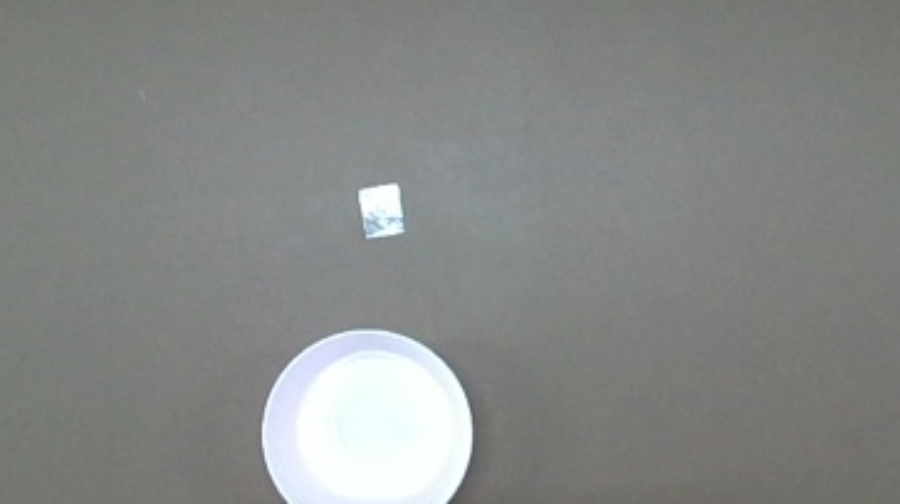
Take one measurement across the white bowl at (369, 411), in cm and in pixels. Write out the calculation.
Physical span ≈ 12.2 cm
Edge pixels: (263, 433), (471, 433)
Span in pixels = 471 - 263 = 208 px
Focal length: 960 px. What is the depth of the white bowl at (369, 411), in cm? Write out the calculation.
Distance from the camera = focal length · physical span / span in pixels = 960 · 12.2 / 208 = 56.3 cm
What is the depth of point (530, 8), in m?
0.578
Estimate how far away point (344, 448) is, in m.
0.587
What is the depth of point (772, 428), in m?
0.591
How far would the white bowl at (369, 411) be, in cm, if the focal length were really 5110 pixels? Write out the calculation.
Distance from the camera = focal length · physical span / span in pixels = 5110 · 12.2 / 208 = 299.7 cm
